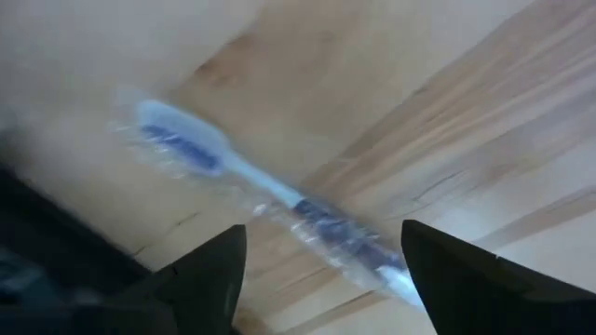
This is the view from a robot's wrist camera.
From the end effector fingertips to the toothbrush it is 6 centimeters.
